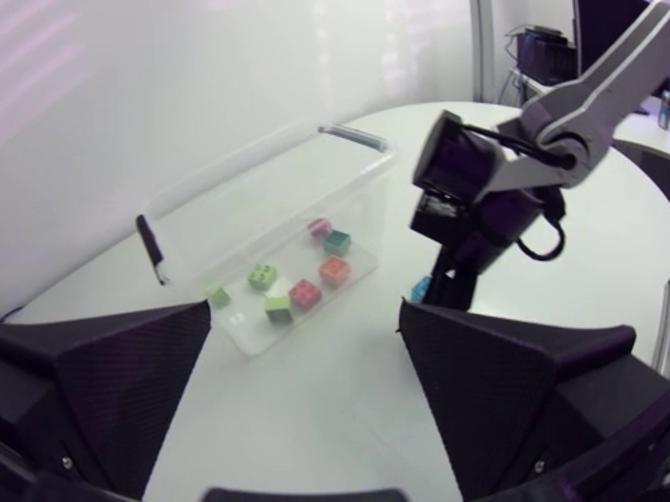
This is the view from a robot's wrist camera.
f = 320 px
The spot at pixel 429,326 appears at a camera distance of 90 mm.
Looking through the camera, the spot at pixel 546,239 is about 435 mm away.
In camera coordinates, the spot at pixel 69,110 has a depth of 398 mm.
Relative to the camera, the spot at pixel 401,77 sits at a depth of 927 mm.
